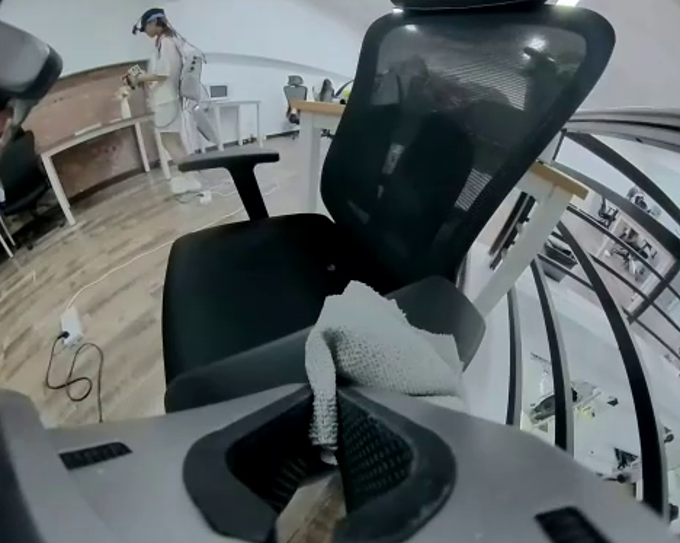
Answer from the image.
In camera coordinates, the spot at pixel [307, 77] has a depth of 349 centimeters.
The distance between the lens and the spot at pixel [156, 233] is 122 centimeters.
Between the spot at pixel [156, 233] and the spot at pixel [305, 323], the distance is 151 centimeters.
By my estimate, the spot at pixel [212, 124] is 259 centimeters from the camera.
Relative to the camera, the spot at pixel [307, 202] sits at a depth of 78 centimeters.
